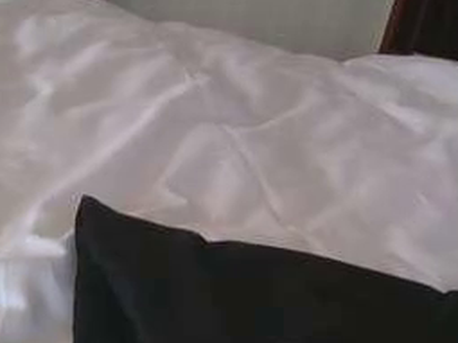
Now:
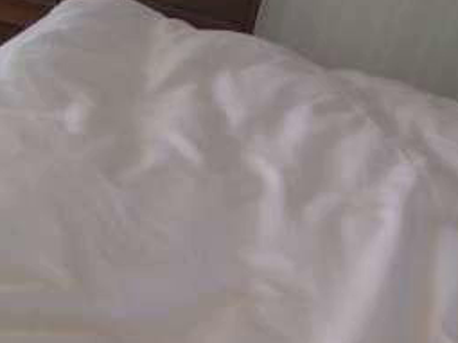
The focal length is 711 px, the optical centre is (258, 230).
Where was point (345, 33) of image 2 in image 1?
[197, 0]
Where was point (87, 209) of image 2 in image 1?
out of view
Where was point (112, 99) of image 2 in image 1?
out of view
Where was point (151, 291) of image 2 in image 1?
out of view
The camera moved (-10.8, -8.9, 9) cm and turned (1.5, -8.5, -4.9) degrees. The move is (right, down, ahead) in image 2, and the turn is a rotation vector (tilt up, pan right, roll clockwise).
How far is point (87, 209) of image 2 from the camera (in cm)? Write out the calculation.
Same point in image 1: out of view, so can't triangulate
Depth ≈ 45.3 cm
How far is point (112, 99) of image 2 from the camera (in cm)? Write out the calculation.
Same point in image 1: out of view, so can't triangulate
Depth ≈ 71.4 cm
